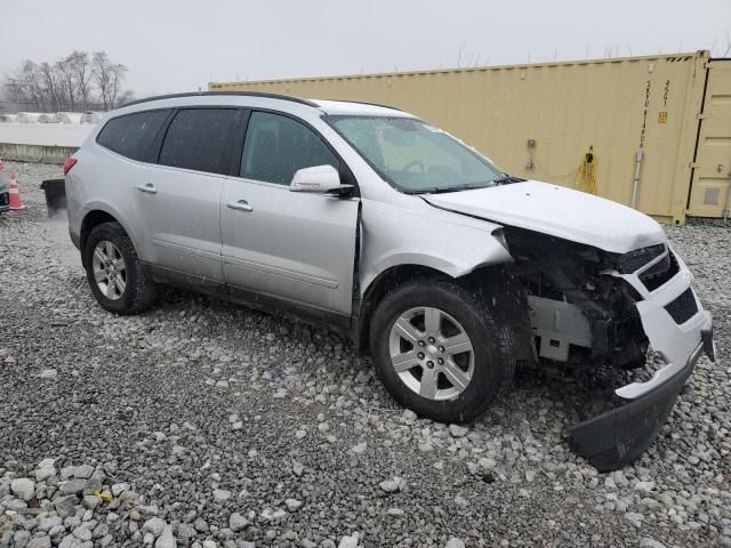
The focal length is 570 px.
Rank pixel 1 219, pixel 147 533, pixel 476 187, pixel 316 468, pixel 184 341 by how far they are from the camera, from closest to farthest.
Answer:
1. pixel 147 533
2. pixel 316 468
3. pixel 476 187
4. pixel 184 341
5. pixel 1 219

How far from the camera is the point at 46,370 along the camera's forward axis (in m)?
3.68

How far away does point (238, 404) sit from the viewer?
341cm

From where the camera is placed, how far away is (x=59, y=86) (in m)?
40.3

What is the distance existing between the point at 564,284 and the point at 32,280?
5176 millimetres

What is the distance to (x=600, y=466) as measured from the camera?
285 centimetres

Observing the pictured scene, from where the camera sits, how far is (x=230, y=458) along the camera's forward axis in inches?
112

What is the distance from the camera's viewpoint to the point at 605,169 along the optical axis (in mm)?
9812

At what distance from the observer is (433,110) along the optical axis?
1102 cm

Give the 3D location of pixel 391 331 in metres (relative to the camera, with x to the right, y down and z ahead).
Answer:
(0.14, 0.32, 3.21)

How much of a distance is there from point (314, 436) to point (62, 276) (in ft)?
13.3

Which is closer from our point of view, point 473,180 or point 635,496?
point 635,496

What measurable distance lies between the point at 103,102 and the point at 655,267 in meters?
43.2

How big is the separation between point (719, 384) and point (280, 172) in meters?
3.19

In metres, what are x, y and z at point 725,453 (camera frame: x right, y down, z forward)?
(1.91, 0.95, 3.04)

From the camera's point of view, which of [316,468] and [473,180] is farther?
[473,180]

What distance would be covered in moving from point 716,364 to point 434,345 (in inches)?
91.6

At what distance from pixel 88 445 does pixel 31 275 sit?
148 inches

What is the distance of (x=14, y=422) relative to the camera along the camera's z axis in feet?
10.0

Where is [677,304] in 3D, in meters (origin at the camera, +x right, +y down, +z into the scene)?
(1.66, 0.16, 3.04)

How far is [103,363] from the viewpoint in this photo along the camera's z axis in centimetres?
385

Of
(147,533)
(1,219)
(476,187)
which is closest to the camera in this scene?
(147,533)

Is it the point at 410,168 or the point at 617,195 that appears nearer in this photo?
the point at 410,168
